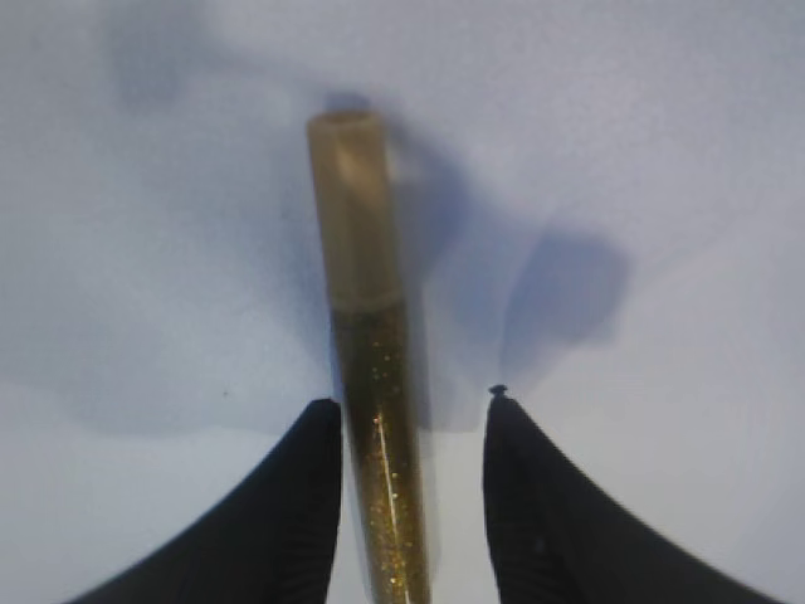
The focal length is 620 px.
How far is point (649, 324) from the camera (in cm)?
12.2
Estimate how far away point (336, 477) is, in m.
0.11
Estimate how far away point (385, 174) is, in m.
0.10
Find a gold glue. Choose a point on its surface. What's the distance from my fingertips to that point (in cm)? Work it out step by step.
Where the fingertips would meet: at (414, 444), depth: about 12.0 cm
Gold glue: at (367, 379), depth: about 11.3 cm
Ahead = object depth - fingertip depth = 11.3 - 12.0 = -0.7 cm
Right of the fingertips: about -0.9 cm
Down from the fingertips: about -1.4 cm
Distance = sqrt(ahead^2 + right^2 + down^2) = sqrt((-0.7)^2 + (-0.9)^2 + (-1.4)^2) = 1.8 cm
